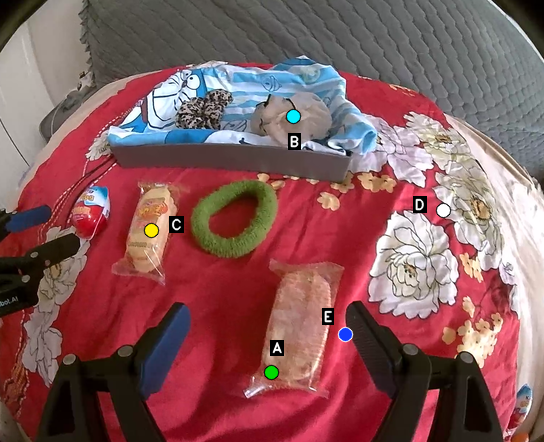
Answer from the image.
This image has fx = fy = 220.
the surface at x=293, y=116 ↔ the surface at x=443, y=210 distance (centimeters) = 19.5
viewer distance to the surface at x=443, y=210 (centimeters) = 19.9
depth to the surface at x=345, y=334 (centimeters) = 14.0
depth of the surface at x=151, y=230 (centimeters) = 17.2
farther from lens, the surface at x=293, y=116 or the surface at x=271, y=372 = surface at x=293, y=116
